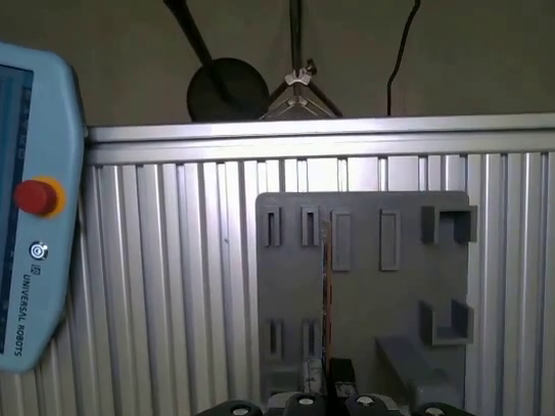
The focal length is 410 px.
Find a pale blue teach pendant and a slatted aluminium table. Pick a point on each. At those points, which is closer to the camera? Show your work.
Pale blue teach pendant: pixel (7, 204), depth ≈ 35.9 cm
Slatted aluminium table: pixel (171, 306), depth ≈ 40.7 cm
Compare the depths: 35.9 < 40.7
Closer: pale blue teach pendant
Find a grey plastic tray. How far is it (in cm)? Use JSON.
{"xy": [396, 297], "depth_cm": 39.6}
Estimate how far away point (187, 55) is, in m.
1.247
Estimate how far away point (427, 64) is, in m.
1.239
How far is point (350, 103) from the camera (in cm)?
122.9
